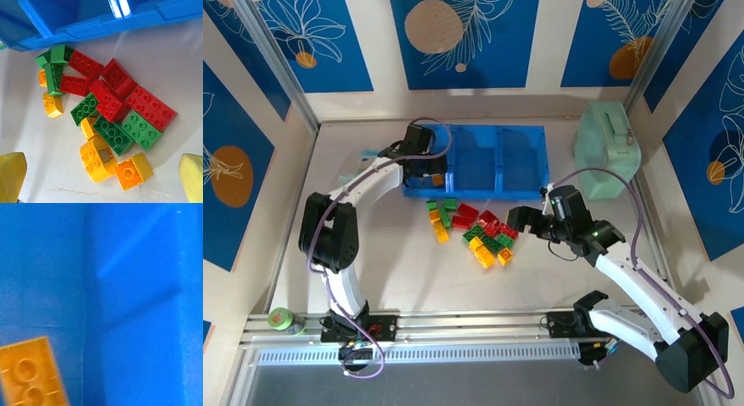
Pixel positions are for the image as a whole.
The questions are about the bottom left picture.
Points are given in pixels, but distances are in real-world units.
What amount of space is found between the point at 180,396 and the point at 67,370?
0.108 meters

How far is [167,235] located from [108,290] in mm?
59

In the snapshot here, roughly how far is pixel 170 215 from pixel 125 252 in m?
0.041

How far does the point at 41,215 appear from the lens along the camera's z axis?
232mm

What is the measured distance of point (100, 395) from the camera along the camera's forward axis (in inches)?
7.16

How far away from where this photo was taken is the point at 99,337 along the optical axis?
0.194 metres

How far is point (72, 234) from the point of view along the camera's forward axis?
23.8 cm

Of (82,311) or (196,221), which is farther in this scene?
(82,311)

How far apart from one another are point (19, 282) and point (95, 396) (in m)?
0.089

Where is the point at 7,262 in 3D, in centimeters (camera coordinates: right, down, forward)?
(-6.3, -2.8, 21.6)

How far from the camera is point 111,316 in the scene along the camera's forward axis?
18.2 cm

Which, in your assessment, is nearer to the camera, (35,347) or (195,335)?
(195,335)

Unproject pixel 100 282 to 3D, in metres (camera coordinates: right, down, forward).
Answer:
(-0.001, -0.013, 0.203)

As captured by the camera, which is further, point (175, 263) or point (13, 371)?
point (13, 371)

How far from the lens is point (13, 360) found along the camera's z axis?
18.2cm

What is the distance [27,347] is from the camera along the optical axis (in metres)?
0.187

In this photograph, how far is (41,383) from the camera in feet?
0.600

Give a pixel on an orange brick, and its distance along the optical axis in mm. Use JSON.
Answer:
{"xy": [35, 398], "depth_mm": 179}
